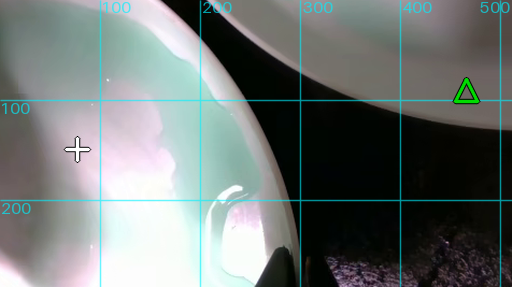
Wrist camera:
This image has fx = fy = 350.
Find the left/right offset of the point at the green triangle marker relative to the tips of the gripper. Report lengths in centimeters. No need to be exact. 4 cm to the right
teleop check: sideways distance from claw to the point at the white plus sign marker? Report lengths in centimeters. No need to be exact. 7 cm to the left
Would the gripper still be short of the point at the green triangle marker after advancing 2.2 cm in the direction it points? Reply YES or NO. NO
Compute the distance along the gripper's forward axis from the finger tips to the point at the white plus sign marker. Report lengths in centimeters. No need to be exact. 3 cm
